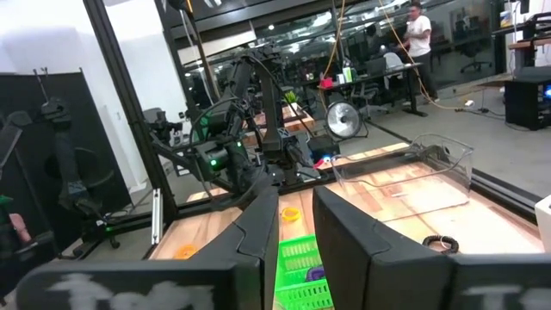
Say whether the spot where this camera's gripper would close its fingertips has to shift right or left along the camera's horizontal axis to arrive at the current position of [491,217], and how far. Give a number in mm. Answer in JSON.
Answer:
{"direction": "right", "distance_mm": 363}

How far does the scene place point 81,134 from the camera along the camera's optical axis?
3.055 meters

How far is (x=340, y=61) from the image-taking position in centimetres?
427.5

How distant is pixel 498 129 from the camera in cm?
295.9

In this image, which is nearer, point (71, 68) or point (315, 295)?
point (315, 295)

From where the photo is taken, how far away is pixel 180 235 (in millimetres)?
707

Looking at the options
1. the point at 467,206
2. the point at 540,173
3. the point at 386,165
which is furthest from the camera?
the point at 540,173

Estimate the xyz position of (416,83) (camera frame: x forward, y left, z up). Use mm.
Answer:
(4447, -2271, 1124)

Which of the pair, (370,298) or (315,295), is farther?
(315,295)

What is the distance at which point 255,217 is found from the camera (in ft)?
0.253

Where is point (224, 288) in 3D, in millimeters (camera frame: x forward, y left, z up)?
(35, 6, -17)

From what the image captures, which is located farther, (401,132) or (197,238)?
(401,132)

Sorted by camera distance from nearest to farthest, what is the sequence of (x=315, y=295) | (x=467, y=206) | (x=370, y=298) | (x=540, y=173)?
(x=370, y=298) < (x=315, y=295) < (x=467, y=206) < (x=540, y=173)

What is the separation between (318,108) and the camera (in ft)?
14.269

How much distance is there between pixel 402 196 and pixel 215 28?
15.555 ft

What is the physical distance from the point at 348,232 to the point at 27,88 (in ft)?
11.606

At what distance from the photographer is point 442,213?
51.9 cm

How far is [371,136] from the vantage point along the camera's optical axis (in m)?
3.828

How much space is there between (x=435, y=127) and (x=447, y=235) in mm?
3574

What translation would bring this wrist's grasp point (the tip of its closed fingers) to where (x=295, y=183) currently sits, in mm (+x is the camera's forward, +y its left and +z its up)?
(674, -50, -66)

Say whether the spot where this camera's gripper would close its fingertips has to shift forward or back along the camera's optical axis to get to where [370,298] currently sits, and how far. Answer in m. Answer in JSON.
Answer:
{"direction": "back", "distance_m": 0.048}

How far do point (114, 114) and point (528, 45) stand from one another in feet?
15.773

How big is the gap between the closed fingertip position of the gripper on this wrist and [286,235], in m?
0.502

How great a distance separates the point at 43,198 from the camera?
2554 millimetres

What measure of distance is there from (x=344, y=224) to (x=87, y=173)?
3238 mm

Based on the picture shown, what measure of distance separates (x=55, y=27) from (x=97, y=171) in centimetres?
179.3

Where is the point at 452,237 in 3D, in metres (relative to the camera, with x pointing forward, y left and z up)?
(0.456, -0.293, -0.138)
